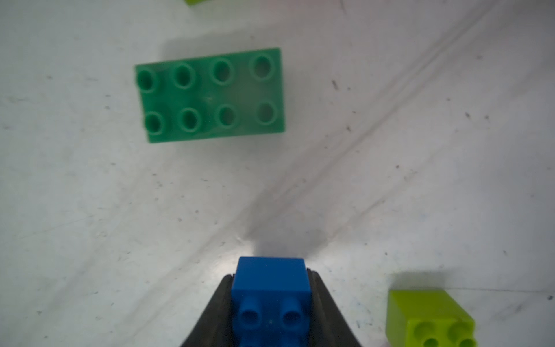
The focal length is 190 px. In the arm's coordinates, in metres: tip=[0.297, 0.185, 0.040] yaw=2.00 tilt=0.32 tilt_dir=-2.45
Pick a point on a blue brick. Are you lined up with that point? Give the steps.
Blue brick: pixel (270, 288)
Going straight down, the gripper lands at: (271, 284)
Error right in the image ≈ 0.001 m
Error up in the image ≈ 0.009 m (measured parallel to the ground, though from here the point appears below the landing spot)
Image right, in the arm's axes = (cos(yaw), sin(yaw)) = (cos(2.00), sin(2.00)) = (-0.416, 0.909)
Image up, in the arm's axes = (-sin(yaw), cos(yaw)) = (-0.909, -0.416)
Move = error right * image right + error up * image up = 0.001 * (-0.416, 0.909) + 0.009 * (-0.909, -0.416) = (-0.009, -0.003) m
Target = tip + move = (0.297, 0.185) + (-0.009, -0.003) = (0.288, 0.182) m
Length of the move = sqrt((-0.009)^2 + (-0.003)^2) = 0.009 m
Lined up (within 0.02 m)? 0.009 < 0.02, so yes
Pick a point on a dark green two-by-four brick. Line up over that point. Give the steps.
Dark green two-by-four brick: pixel (210, 94)
Going straight down, the gripper lands at: (271, 284)
Error right in the image ≈ -0.026 m
Error up in the image ≈ 0.082 m
Image right, in the arm's axes = (cos(yaw), sin(yaw)) = (cos(2.00), sin(2.00)) = (-0.416, 0.909)
Image up, in the arm's axes = (-sin(yaw), cos(yaw)) = (-0.909, -0.416)
Move = error right * image right + error up * image up = -0.026 * (-0.416, 0.909) + 0.082 * (-0.909, -0.416) = (-0.064, -0.058) m
Target = tip + move = (0.297, 0.185) + (-0.064, -0.058) = (0.233, 0.127) m
Length of the move = sqrt((-0.064)^2 + (-0.058)^2) = 0.086 m
Lined up before the move (within 0.02 m)? 0.086 >= 0.02, so no
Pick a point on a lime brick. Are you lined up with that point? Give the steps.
Lime brick: pixel (429, 318)
Going straight down, the gripper lands at: (271, 284)
Error right in the image ≈ 0.081 m
Error up in the image ≈ -0.018 m
Image right, in the arm's axes = (cos(yaw), sin(yaw)) = (cos(2.00), sin(2.00)) = (-0.416, 0.909)
Image up, in the arm's axes = (-sin(yaw), cos(yaw)) = (-0.909, -0.416)
Move = error right * image right + error up * image up = 0.081 * (-0.416, 0.909) + (-0.018) * (-0.909, -0.416) = (-0.017, 0.081) m
Target = tip + move = (0.297, 0.185) + (-0.017, 0.081) = (0.280, 0.266) m
Length of the move = sqrt((-0.017)^2 + 0.081^2) = 0.083 m
Lined up (within 0.02 m)? 0.083 >= 0.02, so no
